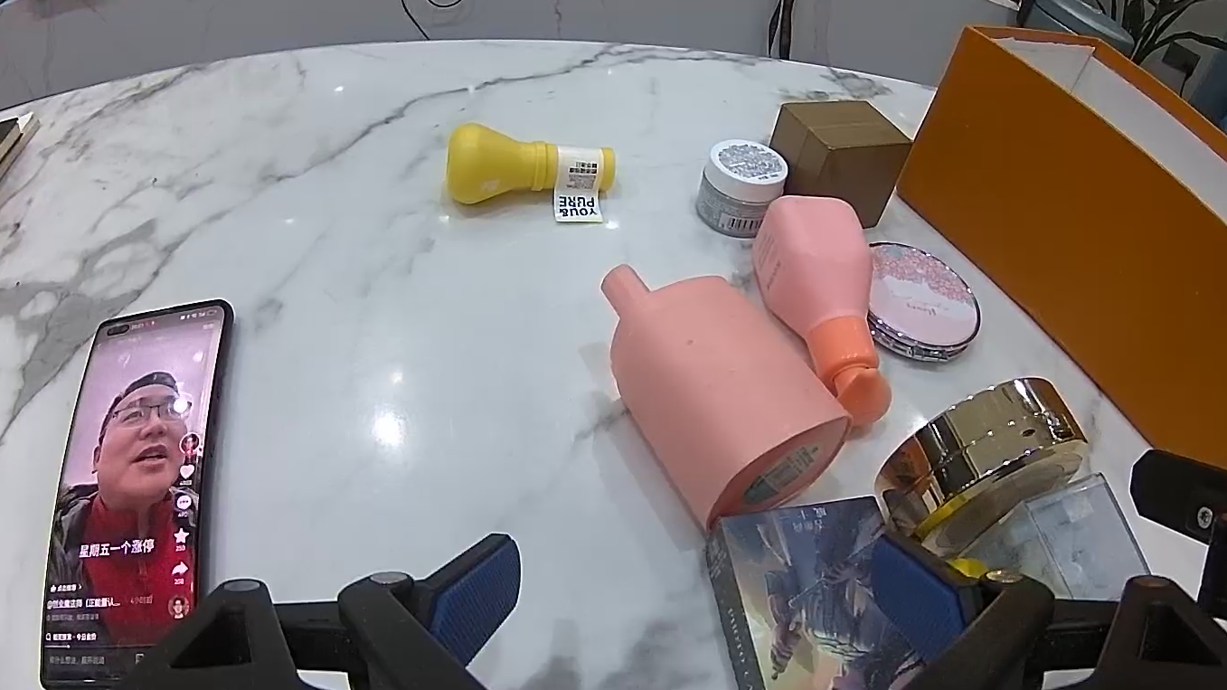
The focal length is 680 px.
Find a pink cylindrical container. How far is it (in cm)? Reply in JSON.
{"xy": [719, 393], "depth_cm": 19.9}
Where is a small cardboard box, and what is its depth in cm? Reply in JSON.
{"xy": [839, 148], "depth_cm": 29.5}
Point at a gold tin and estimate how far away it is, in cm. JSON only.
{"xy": [1010, 442], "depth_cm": 18.7}
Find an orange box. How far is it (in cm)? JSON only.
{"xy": [1206, 304], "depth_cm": 24.4}
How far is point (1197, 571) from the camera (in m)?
0.248
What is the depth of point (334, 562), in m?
0.192
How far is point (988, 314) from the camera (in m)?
0.330
